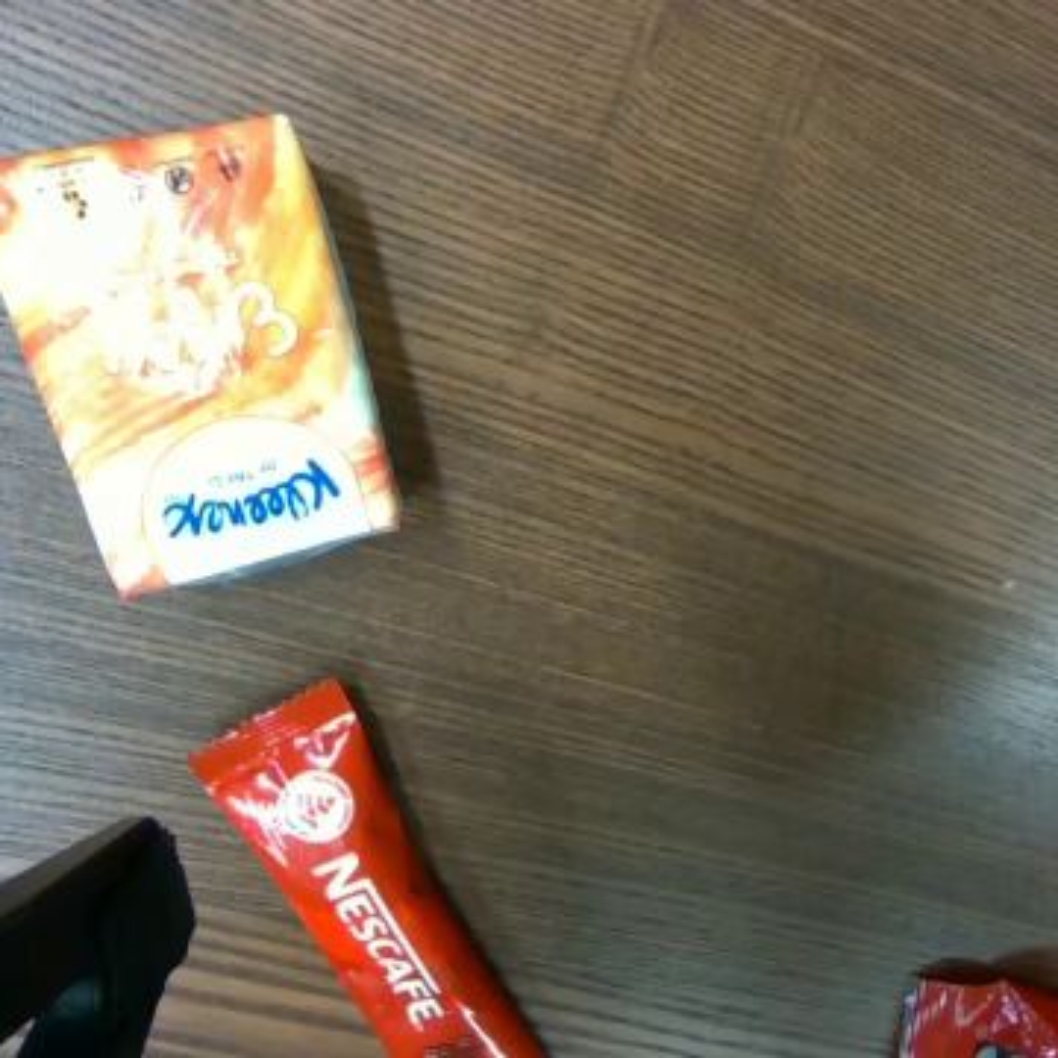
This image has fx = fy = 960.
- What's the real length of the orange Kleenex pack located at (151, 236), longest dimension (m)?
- about 0.072 metres
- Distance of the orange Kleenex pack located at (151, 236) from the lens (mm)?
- about 156 millimetres
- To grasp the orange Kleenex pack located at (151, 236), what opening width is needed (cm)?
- about 5.2 centimetres
